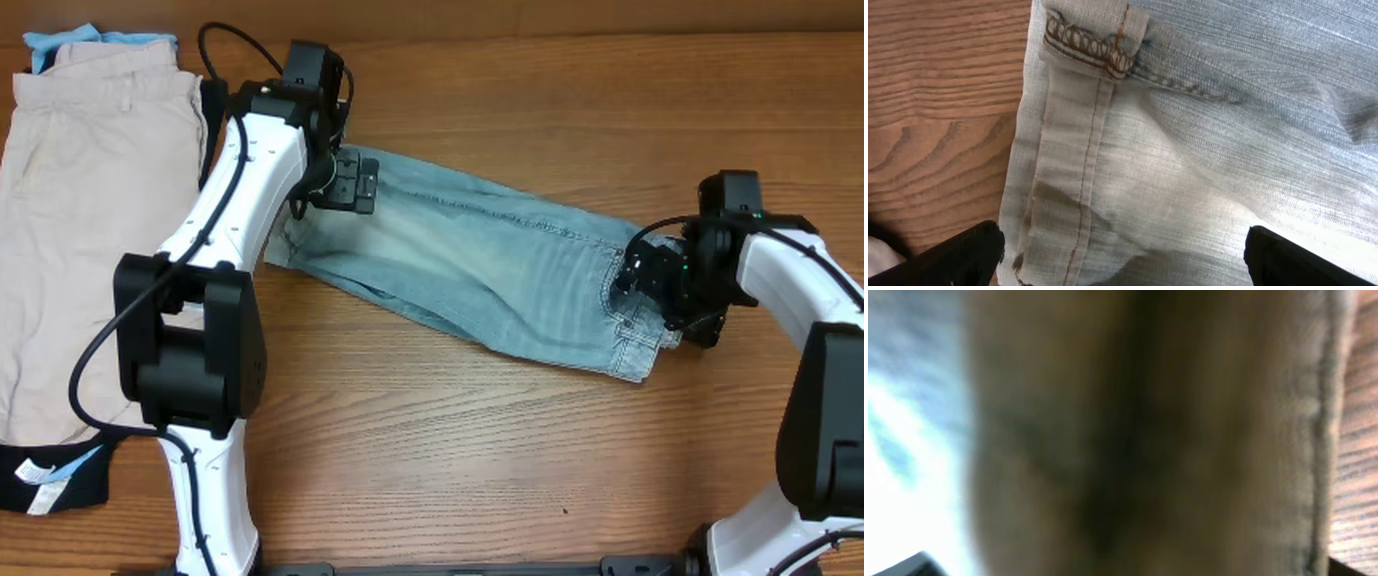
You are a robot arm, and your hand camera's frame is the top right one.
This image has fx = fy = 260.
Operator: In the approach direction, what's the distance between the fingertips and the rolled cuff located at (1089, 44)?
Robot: 7.6cm.
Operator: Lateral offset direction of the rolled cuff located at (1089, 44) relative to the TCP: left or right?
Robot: Looks like left.
